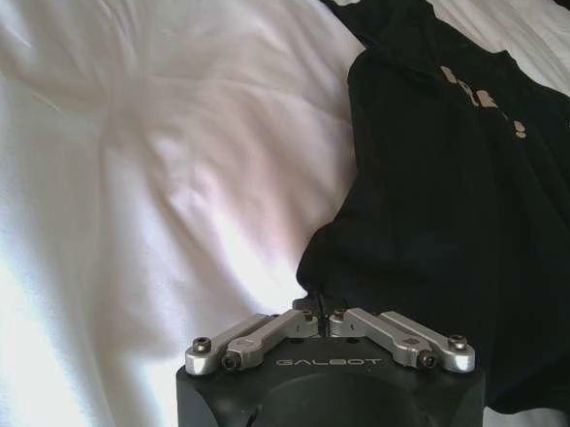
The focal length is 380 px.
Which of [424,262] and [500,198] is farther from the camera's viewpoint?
[500,198]

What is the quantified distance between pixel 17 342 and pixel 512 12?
5.019ft

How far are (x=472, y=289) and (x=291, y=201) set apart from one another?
14.3 centimetres

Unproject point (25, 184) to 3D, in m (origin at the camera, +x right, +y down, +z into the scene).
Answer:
(-0.109, -0.012, 0.163)

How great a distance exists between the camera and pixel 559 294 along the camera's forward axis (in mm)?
305

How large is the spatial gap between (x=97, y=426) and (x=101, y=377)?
0.058 ft

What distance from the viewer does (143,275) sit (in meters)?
0.195

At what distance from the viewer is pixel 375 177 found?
0.287 meters

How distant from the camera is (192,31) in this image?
1.113 ft

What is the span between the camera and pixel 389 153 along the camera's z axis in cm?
31.6

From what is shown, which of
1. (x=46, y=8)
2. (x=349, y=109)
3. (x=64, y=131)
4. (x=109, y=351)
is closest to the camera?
(x=109, y=351)

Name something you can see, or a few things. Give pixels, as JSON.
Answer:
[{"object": "T-shirt", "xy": [450, 202]}]

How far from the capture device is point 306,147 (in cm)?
28.4

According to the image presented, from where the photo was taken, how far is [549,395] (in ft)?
0.892

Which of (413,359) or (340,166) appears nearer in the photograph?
(413,359)

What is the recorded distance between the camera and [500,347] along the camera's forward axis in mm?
269

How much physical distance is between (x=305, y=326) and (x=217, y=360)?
4.9 cm

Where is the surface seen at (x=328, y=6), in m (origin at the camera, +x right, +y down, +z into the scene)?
(0.049, -0.237, 0.436)
